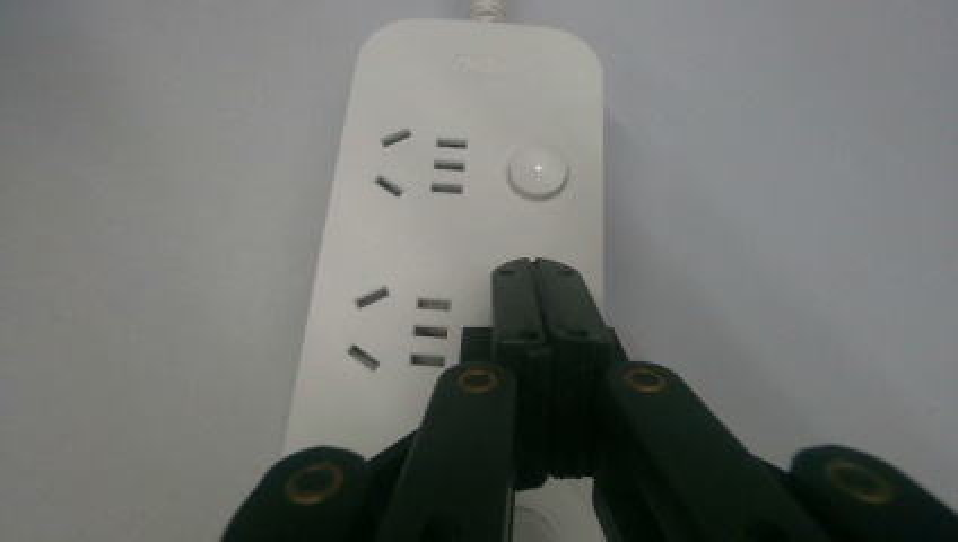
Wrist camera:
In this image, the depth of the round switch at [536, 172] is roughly 12.2 centimetres.
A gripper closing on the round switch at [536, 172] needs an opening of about 1.5 centimetres.
